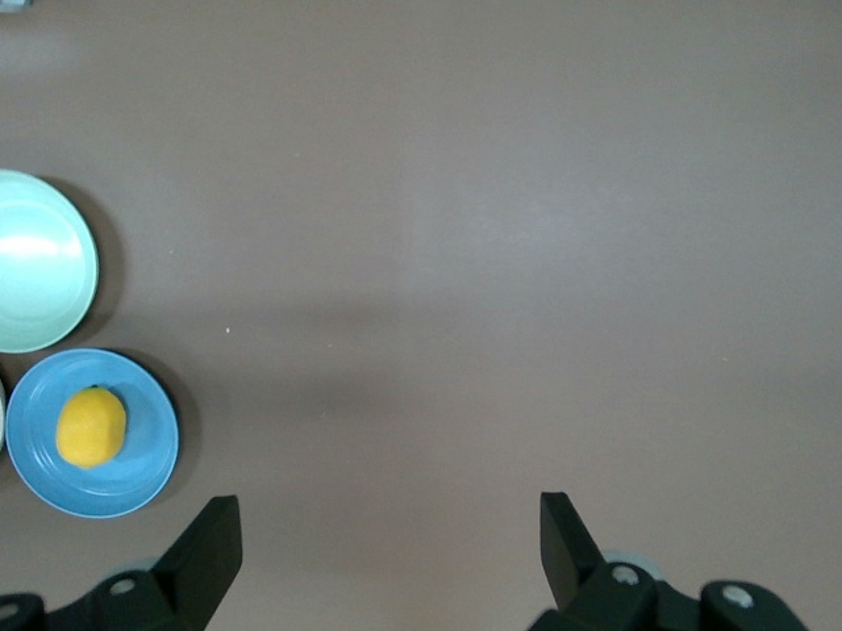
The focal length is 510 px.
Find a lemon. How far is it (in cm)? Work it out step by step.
Pixel: (92, 420)
Edges: (86, 468), (95, 387)
Size in pixels = sqrt((95 - 86)**2 + (468 - 387)**2) = 81 px
Actual size ~ 8.8 cm
Distance = focal length * actual size / size in pixels = 510 * 8.8 / 81 = 55.4 cm
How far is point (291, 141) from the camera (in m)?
0.551
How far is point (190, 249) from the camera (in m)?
0.569
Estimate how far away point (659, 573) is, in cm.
59.1
